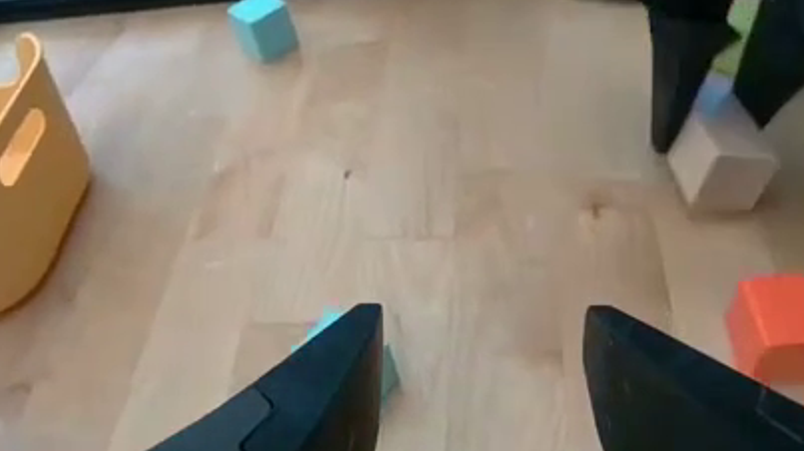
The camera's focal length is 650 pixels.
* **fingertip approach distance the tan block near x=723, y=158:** 172 millimetres
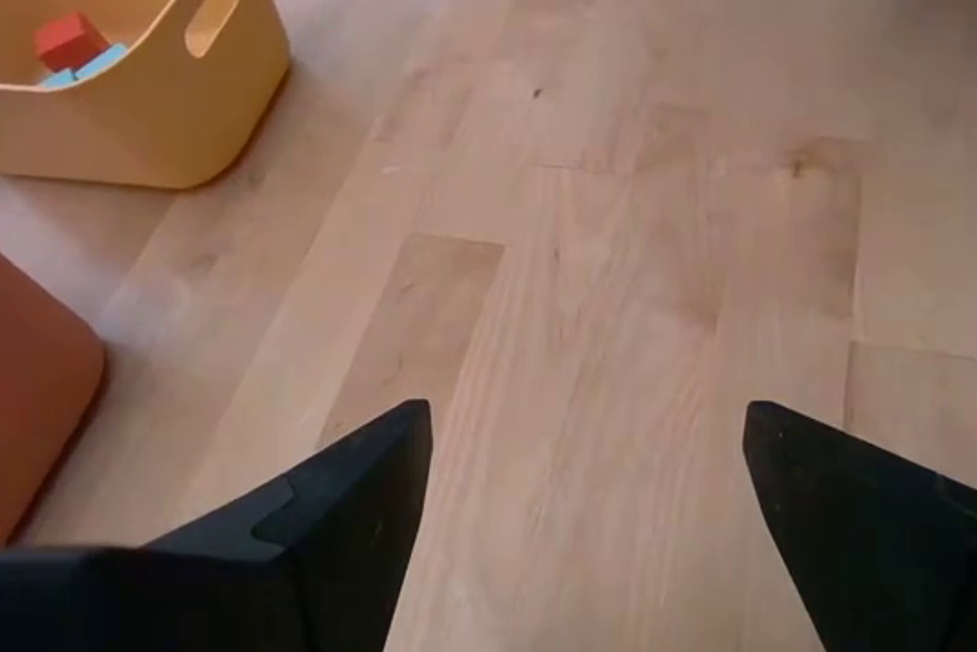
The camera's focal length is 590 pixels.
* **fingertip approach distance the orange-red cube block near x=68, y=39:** 280 millimetres
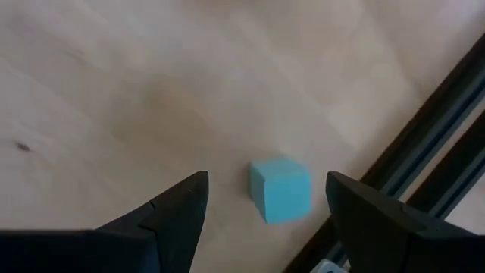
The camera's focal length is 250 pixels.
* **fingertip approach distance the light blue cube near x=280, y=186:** 27 millimetres
